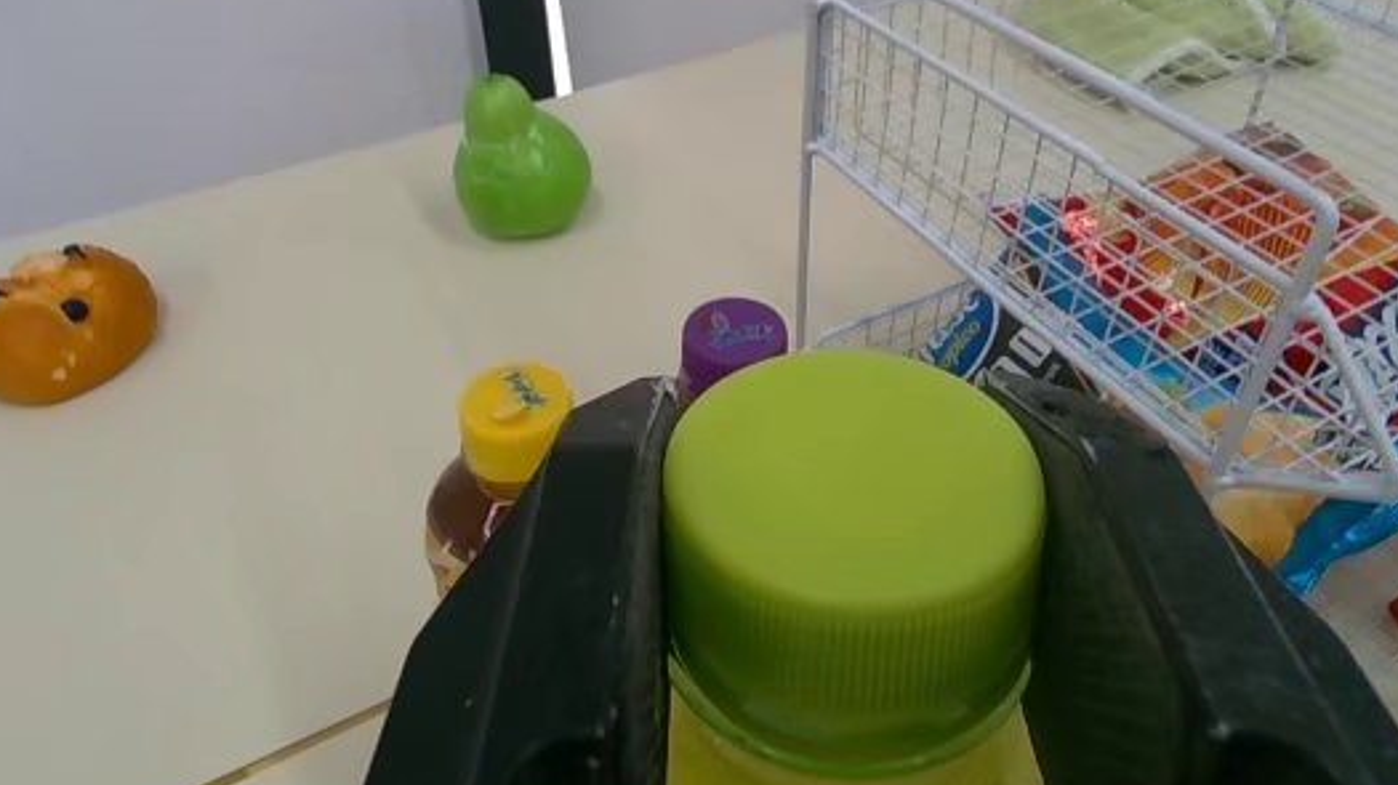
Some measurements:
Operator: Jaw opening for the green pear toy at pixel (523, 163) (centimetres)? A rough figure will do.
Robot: About 7 centimetres, judging by the image.
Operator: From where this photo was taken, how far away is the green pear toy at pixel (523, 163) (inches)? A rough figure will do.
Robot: Looks like 22 inches.
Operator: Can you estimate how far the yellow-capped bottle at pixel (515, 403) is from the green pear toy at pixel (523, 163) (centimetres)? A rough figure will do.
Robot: Straight line: 32 centimetres.
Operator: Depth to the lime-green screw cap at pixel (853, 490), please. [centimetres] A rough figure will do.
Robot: It's 8 centimetres away.
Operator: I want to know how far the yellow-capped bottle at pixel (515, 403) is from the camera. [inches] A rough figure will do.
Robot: Its depth is about 10 inches.
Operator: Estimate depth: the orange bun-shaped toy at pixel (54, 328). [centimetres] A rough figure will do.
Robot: 47 centimetres.
